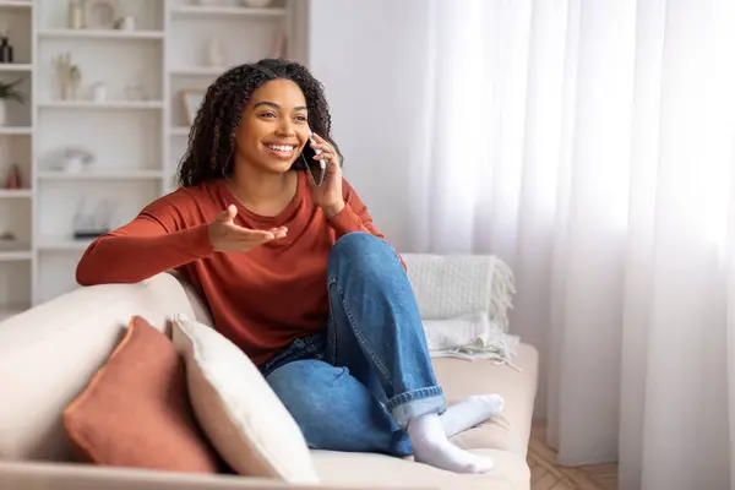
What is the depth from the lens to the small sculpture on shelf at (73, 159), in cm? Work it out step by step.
Opposite edges: (46, 159), (95, 159)
Actual span across the line of sight ≈ 22.1 cm
Apparent span = 95 - 46 = 49 px
Focal length ≈ 1100 px
Distance = focal length × actual span / apparent span = 1100 × 22.1 / 49 = 496.1 cm
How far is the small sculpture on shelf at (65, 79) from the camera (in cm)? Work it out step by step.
Opposite edges: (63, 53), (74, 98)
Actual span across the line of sight ≈ 21.0 cm
Apparent span = √((74 - 63)² + (98 - 53)²) = 46 px
Distance = focal length × actual span / apparent span = 1100 × 21.0 / 46 = 502.2 cm
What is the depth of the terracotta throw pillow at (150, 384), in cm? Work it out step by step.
Opposite edges: (139, 315), (139, 467)
Actual span across the line of sight ≈ 19.5 cm
Apparent span = 467 - 315 = 152 px
Distance = focal length × actual span / apparent span = 1100 × 19.5 / 152 = 141.1 cm
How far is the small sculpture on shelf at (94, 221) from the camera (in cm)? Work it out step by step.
Opposite edges: (73, 218), (112, 218)
Actual span across the line of sight ≈ 18.1 cm
Apparent span = 112 - 73 = 39 px
Distance = focal length × actual span / apparent span = 1100 × 18.1 / 39 = 510.5 cm
